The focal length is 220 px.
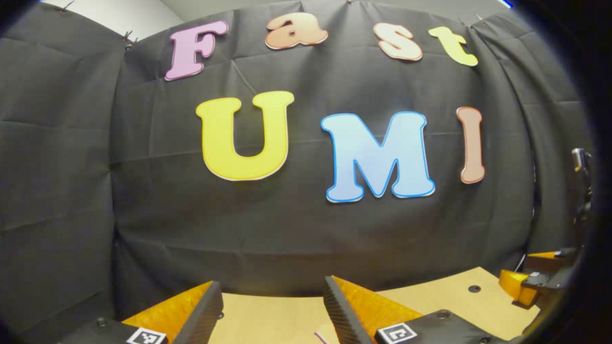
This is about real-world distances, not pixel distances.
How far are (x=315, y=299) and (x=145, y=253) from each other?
67.4cm

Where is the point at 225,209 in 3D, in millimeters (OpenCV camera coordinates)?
(-245, 130, 630)

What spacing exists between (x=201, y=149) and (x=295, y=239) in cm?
43.2

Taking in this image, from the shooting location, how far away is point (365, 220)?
0.581 m

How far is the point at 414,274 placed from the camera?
1.803 feet

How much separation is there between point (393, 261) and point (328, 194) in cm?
30.2

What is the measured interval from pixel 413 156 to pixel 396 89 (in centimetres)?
25.3

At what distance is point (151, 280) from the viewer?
0.620 m

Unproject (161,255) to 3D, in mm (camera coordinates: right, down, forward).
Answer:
(-534, 360, 633)

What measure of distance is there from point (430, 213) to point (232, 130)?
65.3cm

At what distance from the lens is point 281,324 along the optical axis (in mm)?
392

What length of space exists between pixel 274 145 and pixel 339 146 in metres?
0.186

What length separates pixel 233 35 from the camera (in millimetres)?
626

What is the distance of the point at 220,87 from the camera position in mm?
630

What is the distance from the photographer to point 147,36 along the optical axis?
620 millimetres

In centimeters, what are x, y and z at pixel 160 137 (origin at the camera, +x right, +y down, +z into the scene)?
(-50.2, -14.8, 63.6)

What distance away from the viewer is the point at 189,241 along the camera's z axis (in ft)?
2.071

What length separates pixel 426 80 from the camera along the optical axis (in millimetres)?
625
